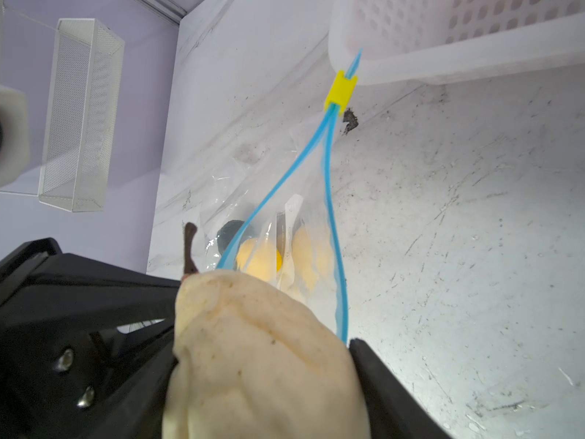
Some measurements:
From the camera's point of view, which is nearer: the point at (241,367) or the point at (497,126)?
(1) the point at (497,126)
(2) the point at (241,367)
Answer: (2)
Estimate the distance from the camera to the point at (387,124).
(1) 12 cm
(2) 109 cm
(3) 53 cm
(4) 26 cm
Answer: (4)
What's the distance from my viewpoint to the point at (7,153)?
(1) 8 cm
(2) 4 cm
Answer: (1)
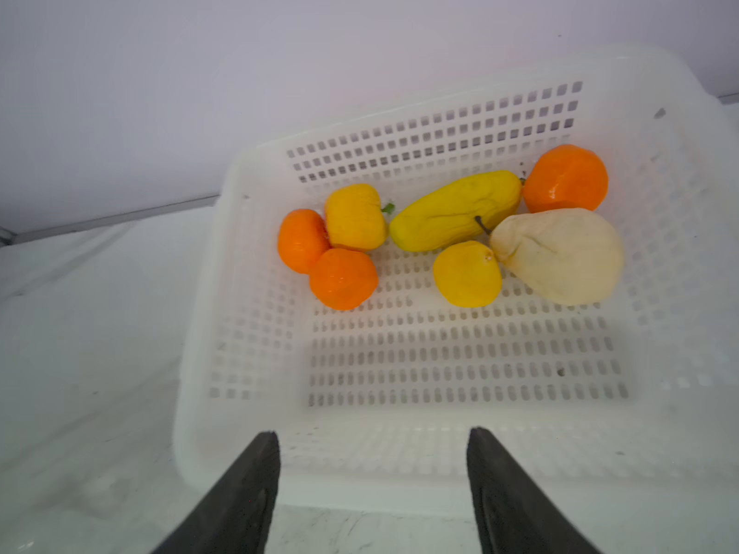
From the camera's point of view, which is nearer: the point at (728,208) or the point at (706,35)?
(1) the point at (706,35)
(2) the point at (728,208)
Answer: (2)
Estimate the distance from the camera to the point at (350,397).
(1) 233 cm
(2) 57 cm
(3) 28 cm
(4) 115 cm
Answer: (3)
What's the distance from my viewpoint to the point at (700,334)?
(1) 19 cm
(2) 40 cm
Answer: (1)
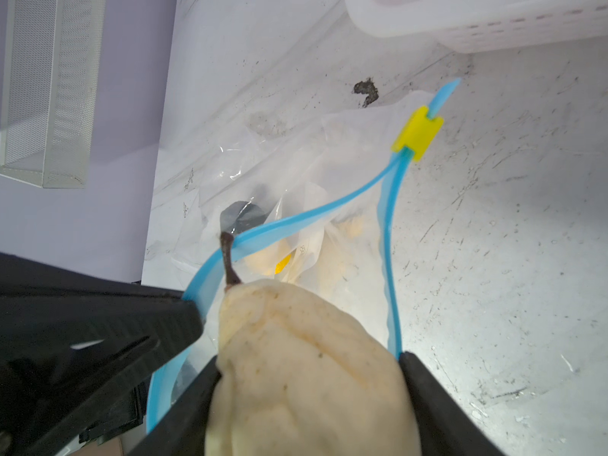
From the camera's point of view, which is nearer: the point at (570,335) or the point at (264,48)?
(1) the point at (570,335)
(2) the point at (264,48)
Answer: (1)
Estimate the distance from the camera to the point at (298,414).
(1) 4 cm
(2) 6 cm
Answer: (2)
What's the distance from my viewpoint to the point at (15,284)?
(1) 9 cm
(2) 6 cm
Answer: (1)
